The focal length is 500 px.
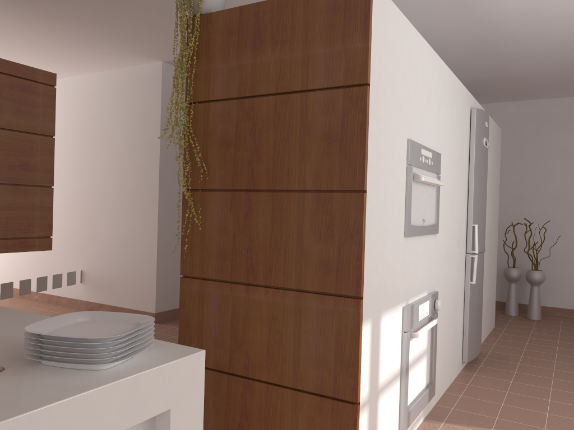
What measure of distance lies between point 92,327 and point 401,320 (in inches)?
62.0

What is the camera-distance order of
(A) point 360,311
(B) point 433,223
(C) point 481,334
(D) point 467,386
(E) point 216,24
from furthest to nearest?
1. (C) point 481,334
2. (D) point 467,386
3. (B) point 433,223
4. (E) point 216,24
5. (A) point 360,311

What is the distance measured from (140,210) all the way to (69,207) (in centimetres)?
107

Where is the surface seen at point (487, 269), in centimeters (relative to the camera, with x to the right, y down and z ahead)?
(182, 49, 451)

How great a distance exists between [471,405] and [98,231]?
12.7ft

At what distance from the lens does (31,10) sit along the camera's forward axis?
11.7 ft

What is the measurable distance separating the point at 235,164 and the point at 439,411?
185 centimetres

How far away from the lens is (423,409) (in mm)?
2607

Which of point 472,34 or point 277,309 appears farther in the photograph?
point 472,34

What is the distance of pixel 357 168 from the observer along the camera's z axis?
6.13 ft

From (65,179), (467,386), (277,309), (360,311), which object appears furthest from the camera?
(65,179)

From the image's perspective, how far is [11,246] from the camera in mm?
3135

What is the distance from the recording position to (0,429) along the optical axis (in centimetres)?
73

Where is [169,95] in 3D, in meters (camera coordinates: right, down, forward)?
(-1.14, -1.16, 4.81)

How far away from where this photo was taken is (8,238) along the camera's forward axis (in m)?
3.14

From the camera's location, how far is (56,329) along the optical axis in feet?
3.43

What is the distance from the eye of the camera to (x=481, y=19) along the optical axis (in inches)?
137

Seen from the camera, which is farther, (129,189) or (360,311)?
(129,189)

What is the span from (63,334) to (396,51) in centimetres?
172

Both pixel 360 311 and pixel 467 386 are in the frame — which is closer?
pixel 360 311

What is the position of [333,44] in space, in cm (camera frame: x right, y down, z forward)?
(18, -66, 192)

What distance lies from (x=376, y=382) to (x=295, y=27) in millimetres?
1482

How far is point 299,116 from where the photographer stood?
200cm
